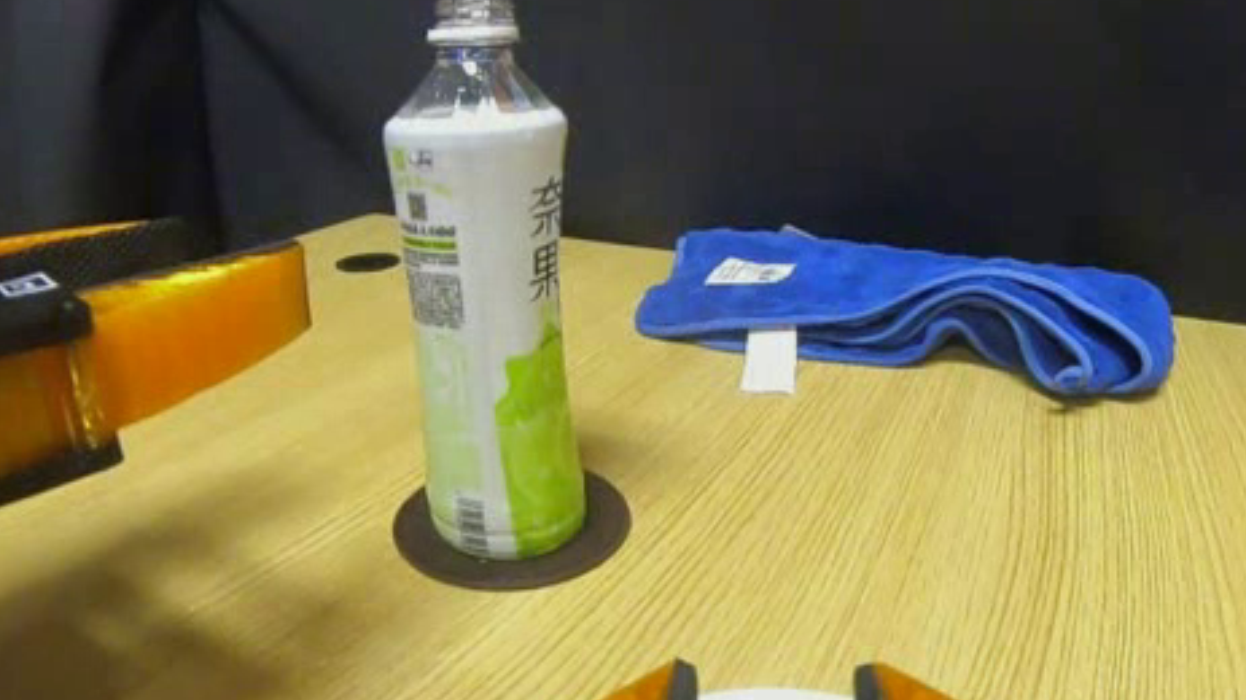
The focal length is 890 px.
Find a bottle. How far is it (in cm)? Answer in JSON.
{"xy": [472, 135], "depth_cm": 23.8}
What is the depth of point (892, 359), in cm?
53.5
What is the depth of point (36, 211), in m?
0.729
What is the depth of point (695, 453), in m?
0.428
